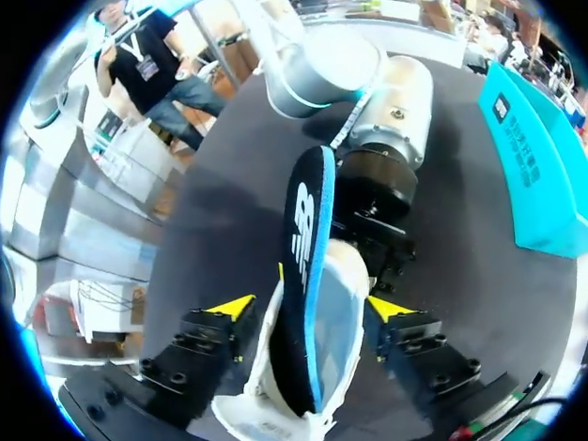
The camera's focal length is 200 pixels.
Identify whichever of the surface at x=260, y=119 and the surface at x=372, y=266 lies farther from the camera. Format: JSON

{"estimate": "surface at x=260, y=119"}

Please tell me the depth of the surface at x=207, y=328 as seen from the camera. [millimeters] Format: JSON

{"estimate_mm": 70}

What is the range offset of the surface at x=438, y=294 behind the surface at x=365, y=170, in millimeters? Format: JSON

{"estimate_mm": 53}

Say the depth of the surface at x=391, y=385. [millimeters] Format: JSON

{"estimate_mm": 158}

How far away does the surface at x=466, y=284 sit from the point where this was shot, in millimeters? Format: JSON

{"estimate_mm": 173}

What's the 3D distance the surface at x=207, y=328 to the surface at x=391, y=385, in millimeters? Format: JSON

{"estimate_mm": 239}

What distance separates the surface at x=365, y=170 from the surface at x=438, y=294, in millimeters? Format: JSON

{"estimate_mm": 187}

